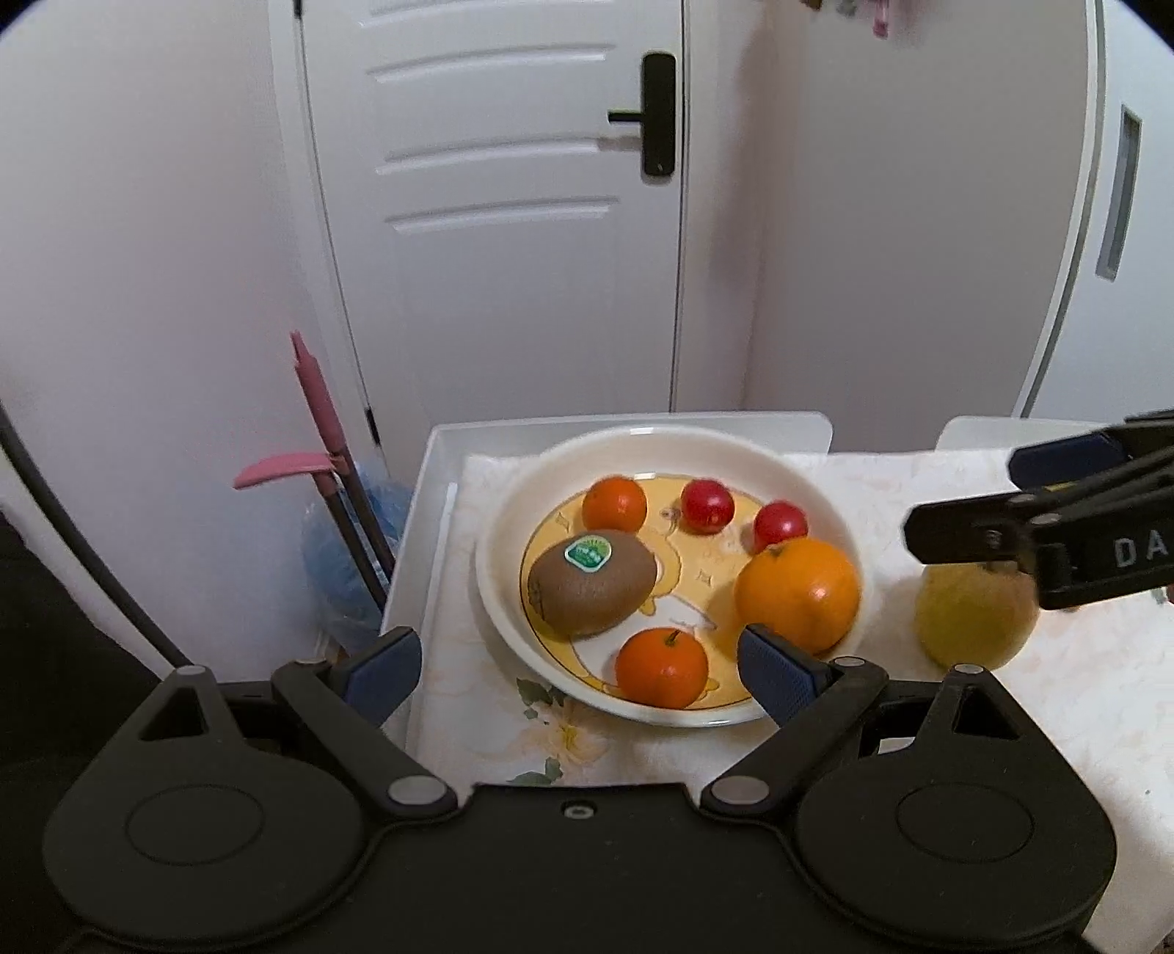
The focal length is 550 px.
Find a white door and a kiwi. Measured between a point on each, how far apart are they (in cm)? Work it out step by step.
White door: at (515, 219), depth ~ 102.3 cm
Kiwi: at (593, 582), depth ~ 23.9 cm
Gap across the image ~ 64.8 cm
Depth gap = 102.3 - 23.9 = 78.4 cm
Total distance = sqrt(gap across the image**2 + depth gap**2) = sqrt(64.8**2 + 78.4**2) = 101.7 cm
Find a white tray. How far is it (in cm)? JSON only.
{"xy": [439, 469], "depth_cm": 32.9}
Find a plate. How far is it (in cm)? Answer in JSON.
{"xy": [515, 506], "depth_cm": 29.8}
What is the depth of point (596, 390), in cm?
131.3
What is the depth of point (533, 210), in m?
1.012
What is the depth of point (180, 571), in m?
0.618
